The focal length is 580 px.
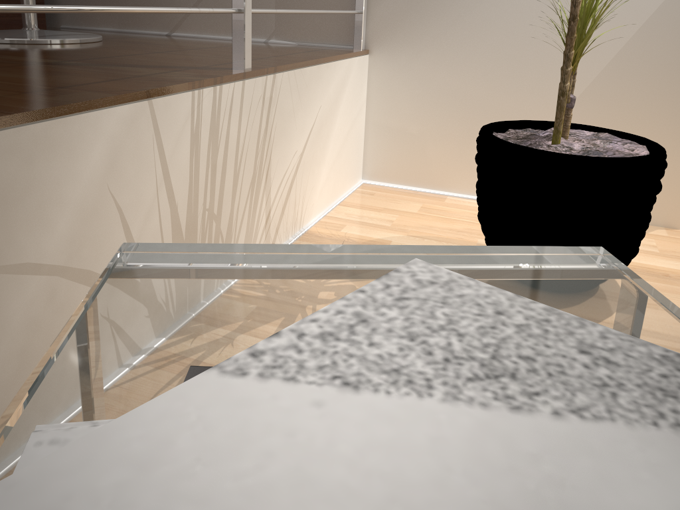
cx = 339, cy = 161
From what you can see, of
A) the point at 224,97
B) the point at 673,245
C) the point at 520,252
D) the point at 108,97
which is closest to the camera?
the point at 520,252

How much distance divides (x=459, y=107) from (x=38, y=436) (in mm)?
1735

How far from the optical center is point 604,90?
1676mm

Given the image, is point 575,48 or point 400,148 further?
point 400,148

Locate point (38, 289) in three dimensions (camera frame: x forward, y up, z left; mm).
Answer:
(736, -162, 381)

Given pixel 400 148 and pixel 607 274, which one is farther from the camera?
pixel 400 148

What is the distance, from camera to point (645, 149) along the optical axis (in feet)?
3.97

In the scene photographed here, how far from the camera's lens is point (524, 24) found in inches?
67.3

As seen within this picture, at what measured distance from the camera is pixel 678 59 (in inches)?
62.7

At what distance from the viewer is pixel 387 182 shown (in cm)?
198

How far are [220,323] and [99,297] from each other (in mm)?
87

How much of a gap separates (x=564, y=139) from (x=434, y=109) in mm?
614

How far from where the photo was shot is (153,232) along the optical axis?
0.94 m

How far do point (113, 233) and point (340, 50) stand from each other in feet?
3.59

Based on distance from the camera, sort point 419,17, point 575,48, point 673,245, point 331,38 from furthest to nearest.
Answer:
1. point 331,38
2. point 419,17
3. point 673,245
4. point 575,48

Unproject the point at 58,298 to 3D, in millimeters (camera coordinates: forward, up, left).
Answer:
(769, -180, 373)

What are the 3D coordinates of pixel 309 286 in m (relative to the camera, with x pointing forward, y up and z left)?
(0.40, -0.09, 0.02)

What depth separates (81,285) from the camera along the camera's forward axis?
806mm

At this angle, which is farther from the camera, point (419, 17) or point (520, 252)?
point (419, 17)

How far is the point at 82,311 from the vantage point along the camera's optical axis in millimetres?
359

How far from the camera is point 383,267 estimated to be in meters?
0.44

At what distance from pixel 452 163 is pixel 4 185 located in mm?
1426

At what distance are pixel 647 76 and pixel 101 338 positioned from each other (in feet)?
5.48
